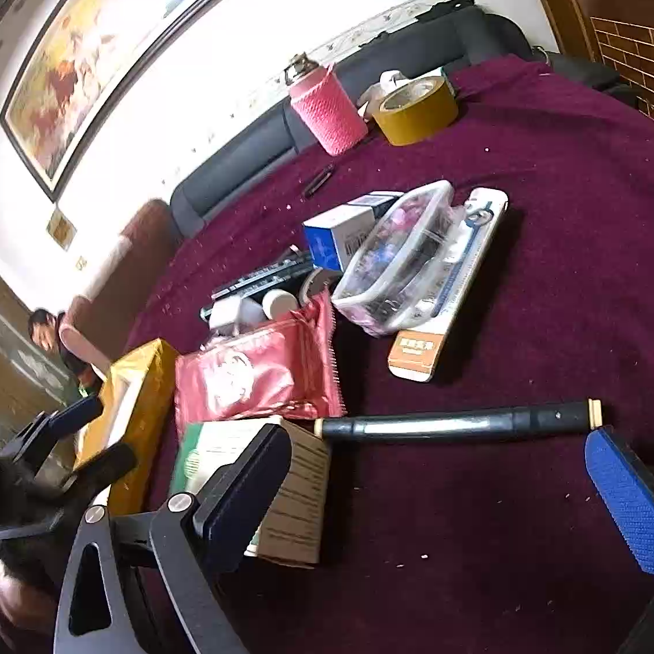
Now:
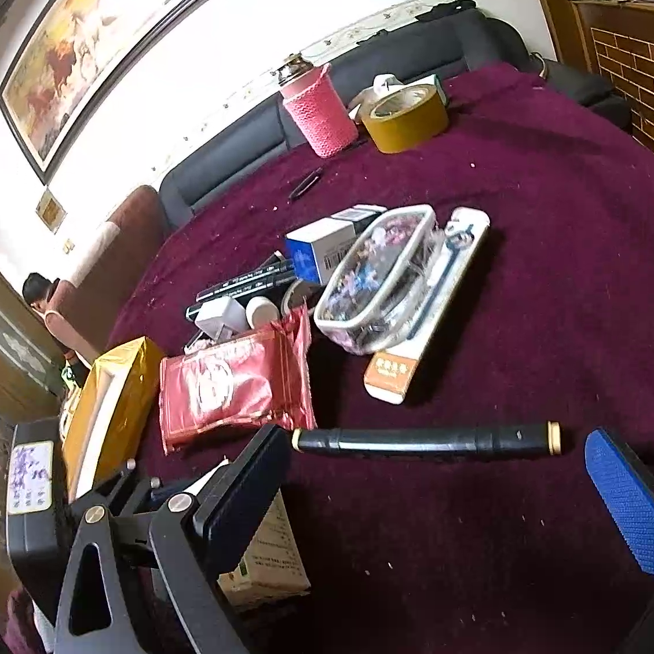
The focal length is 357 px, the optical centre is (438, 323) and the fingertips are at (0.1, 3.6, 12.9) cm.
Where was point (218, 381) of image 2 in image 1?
[237, 374]
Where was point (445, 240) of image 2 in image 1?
[464, 216]
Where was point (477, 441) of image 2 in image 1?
[512, 421]
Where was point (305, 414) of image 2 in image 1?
[329, 401]
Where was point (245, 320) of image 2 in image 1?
[262, 315]
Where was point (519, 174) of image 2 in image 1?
[534, 155]
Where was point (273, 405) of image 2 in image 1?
[295, 394]
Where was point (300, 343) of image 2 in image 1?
[321, 330]
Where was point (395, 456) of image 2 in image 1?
[423, 439]
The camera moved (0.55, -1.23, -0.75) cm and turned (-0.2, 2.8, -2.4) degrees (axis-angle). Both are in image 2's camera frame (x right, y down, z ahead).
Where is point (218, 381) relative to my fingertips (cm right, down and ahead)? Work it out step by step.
In image 1: (237, 374)
Lens distortion: too large to triangulate
Depth: about 21.1 cm
Right of the camera: about -15.3 cm
Down from the camera: about 4.0 cm
Offset = (right, down, depth) - fingertips = (-15.3, 4.0, 21.1) - (0.1, 3.6, 12.9) = (-15.4, 0.4, 8.2) cm
Between the fingers? no
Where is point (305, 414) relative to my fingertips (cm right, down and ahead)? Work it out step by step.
In image 1: (329, 401)
Lens distortion: too large to triangulate
Depth: about 19.7 cm
Right of the camera: about -7.9 cm
Down from the camera: about 5.4 cm
Offset = (right, down, depth) - fingertips = (-7.9, 5.4, 19.7) - (0.1, 3.6, 12.9) = (-8.0, 1.8, 6.8) cm
Between the fingers? no
